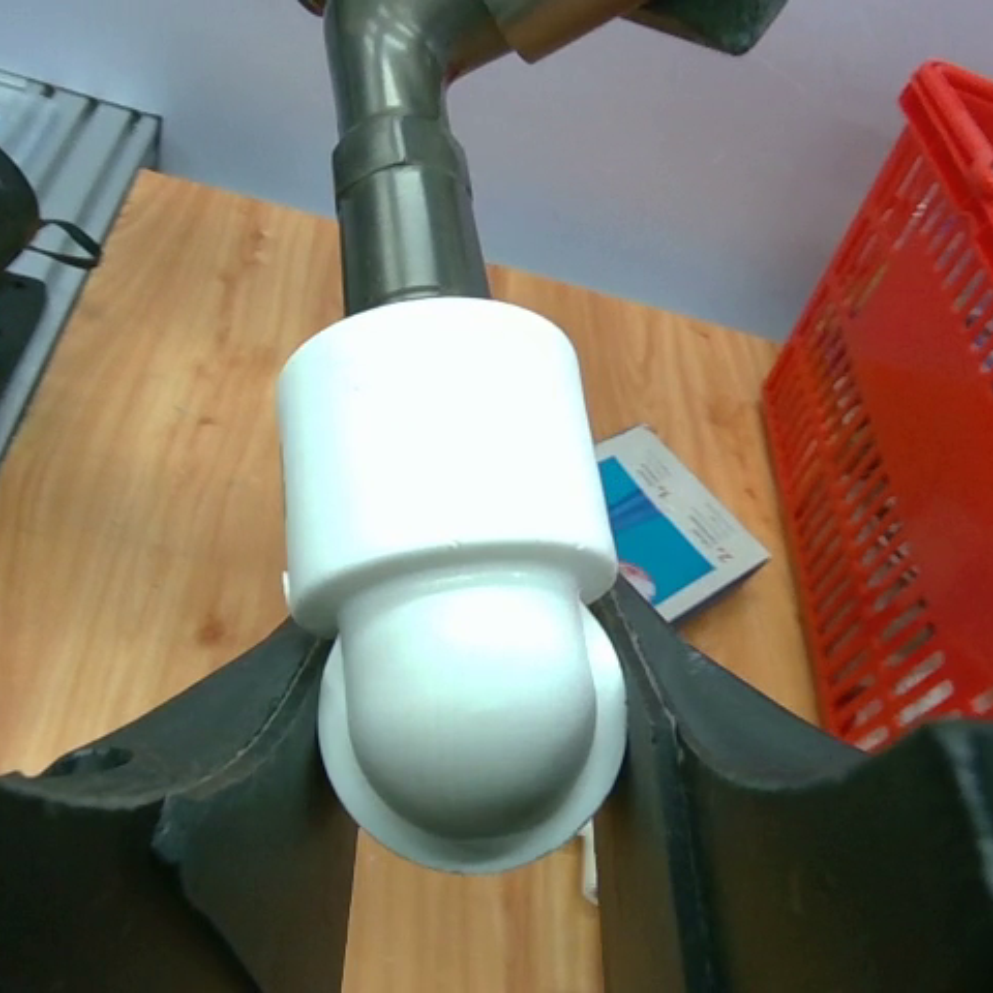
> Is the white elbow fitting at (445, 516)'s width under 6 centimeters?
yes
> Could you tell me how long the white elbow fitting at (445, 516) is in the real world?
about 6.5 centimeters
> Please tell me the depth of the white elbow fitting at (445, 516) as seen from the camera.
about 9.4 centimeters
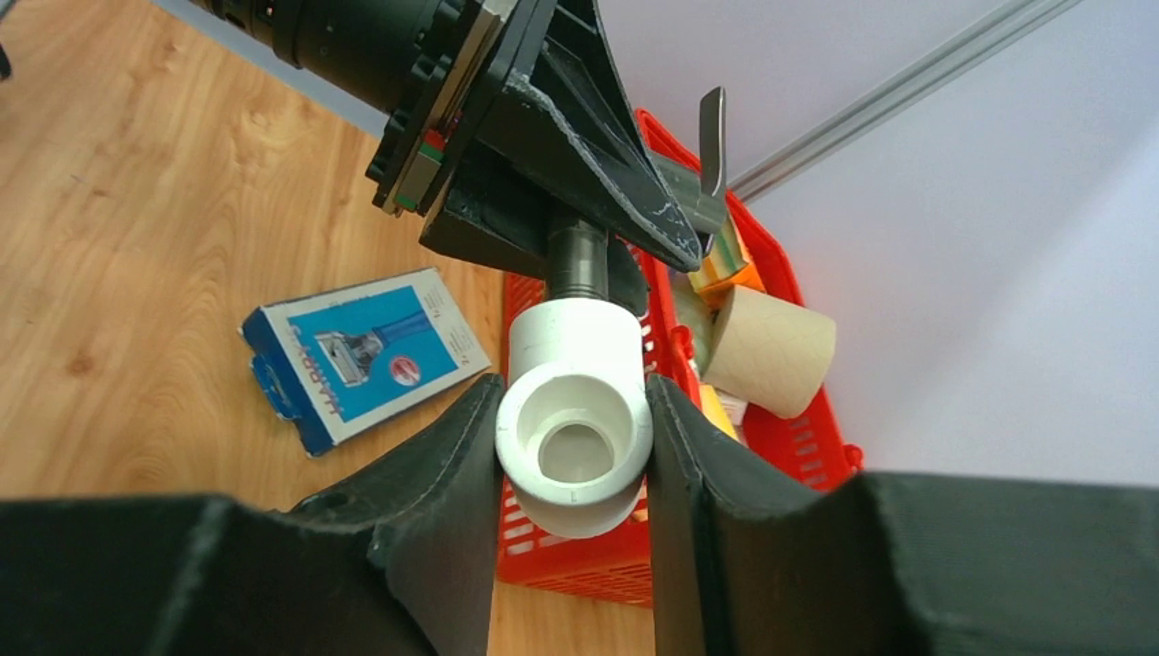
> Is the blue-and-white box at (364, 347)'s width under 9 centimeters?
no
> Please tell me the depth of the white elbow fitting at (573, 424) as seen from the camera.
about 13.9 centimeters
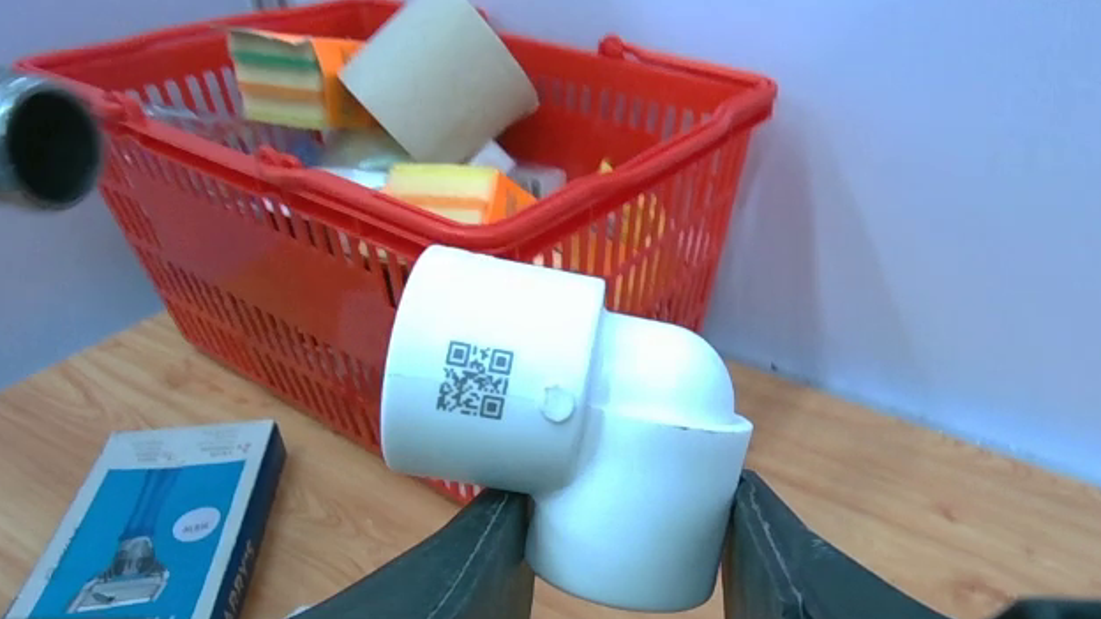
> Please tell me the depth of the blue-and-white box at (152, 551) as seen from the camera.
about 45.5 centimeters
